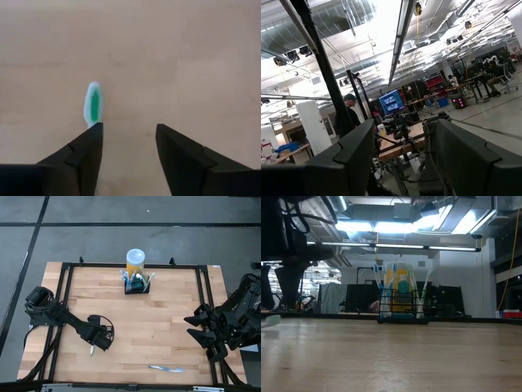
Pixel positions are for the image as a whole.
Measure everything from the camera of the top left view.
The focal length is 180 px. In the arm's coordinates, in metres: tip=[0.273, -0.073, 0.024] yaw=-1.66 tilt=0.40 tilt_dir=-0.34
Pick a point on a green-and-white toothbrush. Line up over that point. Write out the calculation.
Green-and-white toothbrush: at (93, 104)
Going straight down, the gripper lands at: (121, 124)
Offset right in the image ≈ -0.023 m
Offset up in the image ≈ 0.016 m
Image right, in the arm's axes = (cos(yaw), sin(yaw)) = (cos(-1.66), sin(-1.66)) = (-0.089, -0.996)
Image up, in the arm's axes = (-sin(yaw), cos(yaw)) = (0.996, -0.089)
Move = offset right * image right + offset up * image up = -0.023 * (-0.089, -0.996) + 0.016 * (0.996, -0.089) = (0.018, 0.021) m
Target = tip + move = (0.273, -0.073) + (0.018, 0.021) = (0.291, -0.052) m
Length of the move = sqrt(0.018^2 + 0.021^2) = 0.028 m
Lined up before the move (within 0.02 m)? 0.028 >= 0.02, so no
